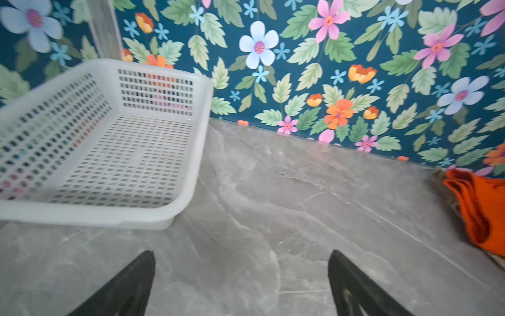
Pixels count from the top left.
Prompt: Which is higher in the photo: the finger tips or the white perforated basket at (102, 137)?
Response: the white perforated basket at (102, 137)

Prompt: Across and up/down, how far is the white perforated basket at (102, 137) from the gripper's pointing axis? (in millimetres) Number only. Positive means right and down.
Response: (-284, 36)

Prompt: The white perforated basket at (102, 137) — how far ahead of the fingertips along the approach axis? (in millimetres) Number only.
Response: 286

